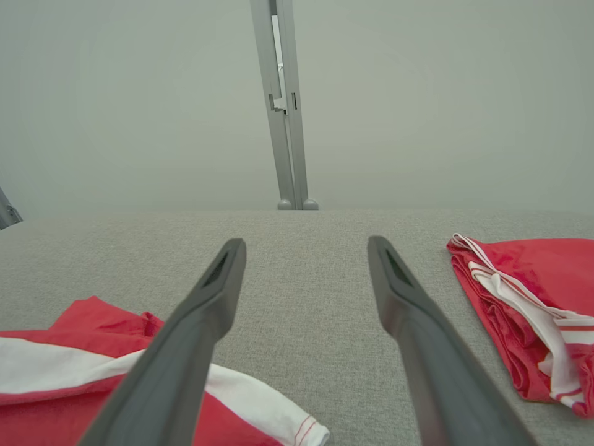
### Say whether pixel (236, 228) is located less than 90 centimetres from the camera that shot this.
yes

### As seen in the photo, which lies farther from the camera: the garment seen at (22, 384) or pixel (47, 126)?
pixel (47, 126)

### Estimate the distance from the camera to pixel (388, 322). (in cm)
8.6 centimetres

